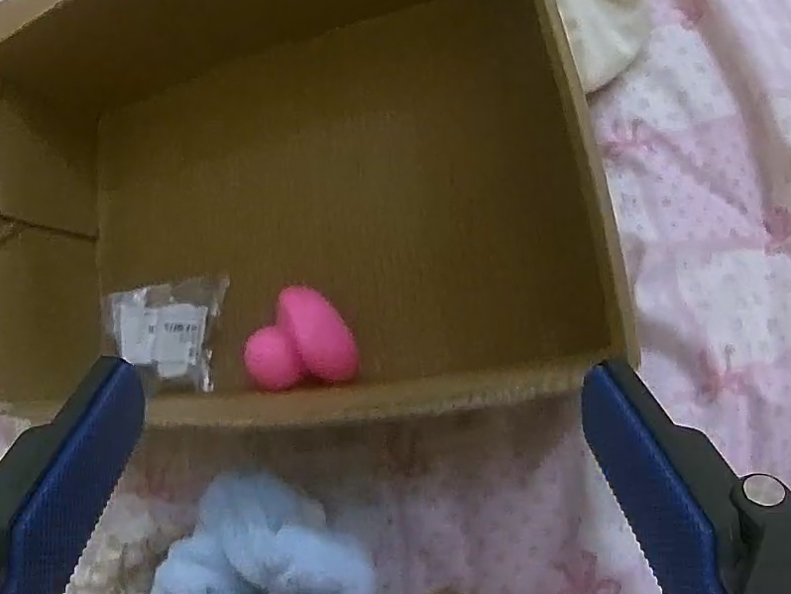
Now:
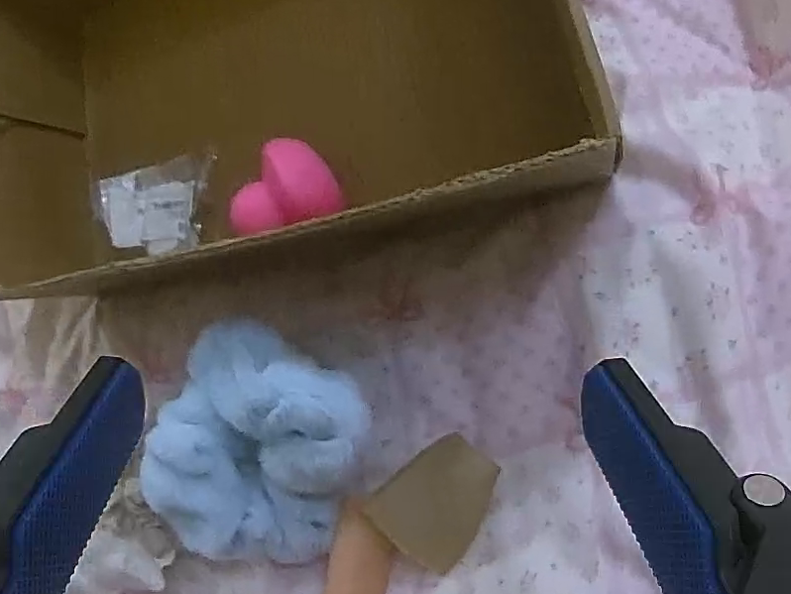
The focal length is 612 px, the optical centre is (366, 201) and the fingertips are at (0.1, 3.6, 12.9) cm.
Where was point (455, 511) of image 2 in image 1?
out of view
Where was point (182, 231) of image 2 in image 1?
[193, 357]
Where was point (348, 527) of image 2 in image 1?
out of view
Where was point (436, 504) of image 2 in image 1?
out of view
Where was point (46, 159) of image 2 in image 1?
[56, 265]
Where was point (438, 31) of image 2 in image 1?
[461, 187]
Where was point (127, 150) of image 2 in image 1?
[139, 264]
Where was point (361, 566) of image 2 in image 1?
out of view
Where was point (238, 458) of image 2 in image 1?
out of view
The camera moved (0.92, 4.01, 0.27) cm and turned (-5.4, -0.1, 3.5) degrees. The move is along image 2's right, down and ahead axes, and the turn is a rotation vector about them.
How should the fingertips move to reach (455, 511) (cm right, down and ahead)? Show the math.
Same point in image 1: out of view, so can't triangulate
Depth ≈ 17.9 cm
Right of the camera ≈ 2.9 cm
Down from the camera ≈ 10.0 cm
Offset = (right, down, depth) − fingertips = (2.9, 10.0, 17.9) − (0.1, 3.6, 12.9) = (2.8, 6.4, 5.0) cm
Between the fingers? no
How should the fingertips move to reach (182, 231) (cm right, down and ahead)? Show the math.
Same point in image 1: (193, 357)
Lens distortion: too large to triangulate
Depth ≈ 29.4 cm
Right of the camera ≈ -9.1 cm
Down from the camera ≈ 1.5 cm
Offset = (right, down, depth) − fingertips = (-9.1, 1.5, 29.4) − (0.1, 3.6, 12.9) = (-9.2, -2.1, 16.5) cm
Between the fingers? no
